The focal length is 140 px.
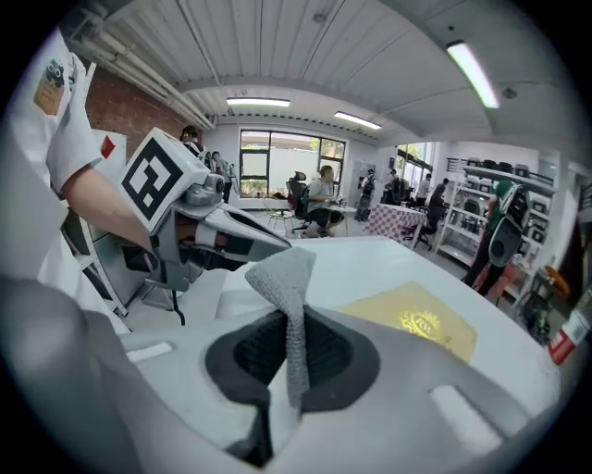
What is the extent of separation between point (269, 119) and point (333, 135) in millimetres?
2168

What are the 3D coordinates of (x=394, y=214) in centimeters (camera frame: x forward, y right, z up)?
(196.3, 157.6, 34.6)

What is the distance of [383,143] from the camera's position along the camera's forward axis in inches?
159.70

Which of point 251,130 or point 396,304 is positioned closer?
point 396,304

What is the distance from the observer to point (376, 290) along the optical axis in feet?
0.898

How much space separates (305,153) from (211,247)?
5.167m

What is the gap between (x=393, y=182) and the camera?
437.6 cm

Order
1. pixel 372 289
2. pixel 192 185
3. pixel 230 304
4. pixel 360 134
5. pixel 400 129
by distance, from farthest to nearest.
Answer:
pixel 360 134 → pixel 400 129 → pixel 372 289 → pixel 230 304 → pixel 192 185

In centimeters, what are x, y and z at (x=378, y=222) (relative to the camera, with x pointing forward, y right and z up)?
(230.8, 148.9, 23.8)

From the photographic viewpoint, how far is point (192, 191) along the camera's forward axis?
11.0 centimetres

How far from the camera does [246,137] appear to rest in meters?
3.794

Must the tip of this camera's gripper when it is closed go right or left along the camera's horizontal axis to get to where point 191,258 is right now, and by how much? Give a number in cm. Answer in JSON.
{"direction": "left", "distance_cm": 10.9}

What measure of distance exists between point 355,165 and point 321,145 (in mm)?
1374

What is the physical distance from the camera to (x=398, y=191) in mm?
4512

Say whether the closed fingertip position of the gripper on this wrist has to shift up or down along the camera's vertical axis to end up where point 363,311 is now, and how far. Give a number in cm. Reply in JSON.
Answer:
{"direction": "down", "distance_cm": 5.4}

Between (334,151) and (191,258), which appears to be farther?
(334,151)

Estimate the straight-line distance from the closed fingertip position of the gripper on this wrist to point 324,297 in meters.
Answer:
0.175

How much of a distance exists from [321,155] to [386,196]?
2.926 meters

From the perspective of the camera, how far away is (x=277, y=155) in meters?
4.248

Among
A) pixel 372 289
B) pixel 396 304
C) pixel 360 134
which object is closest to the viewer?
pixel 396 304

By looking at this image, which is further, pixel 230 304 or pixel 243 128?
pixel 243 128

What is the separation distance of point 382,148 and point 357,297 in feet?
20.712

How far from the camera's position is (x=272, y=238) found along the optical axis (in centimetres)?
15.5

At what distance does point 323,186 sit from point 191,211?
7.646 feet

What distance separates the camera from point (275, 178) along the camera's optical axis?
4.550 metres

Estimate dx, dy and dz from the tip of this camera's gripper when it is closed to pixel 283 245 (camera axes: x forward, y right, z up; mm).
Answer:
(49, -8, 42)

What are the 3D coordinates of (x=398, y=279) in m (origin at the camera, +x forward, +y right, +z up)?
(0.306, 0.263, -0.112)
